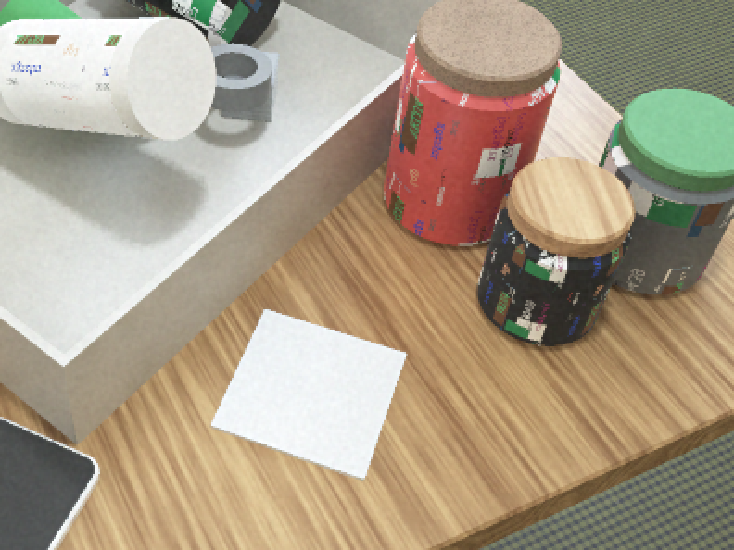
The distance separating the bottle at pixel (95, 75) and the tile at pixel (312, 393) is roughly 0.217 metres.
The distance between the camera and the jar at pixel (679, 184) comes out to 0.617 metres.
By my estimate, the bottle at pixel (95, 75) is 0.572 metres from the camera.
The 3D distance between the surface at (28, 434) and the jar at pixel (679, 184) comes to 0.383 metres.
From the lens, the tile at pixel (312, 393) is about 0.610 metres away.
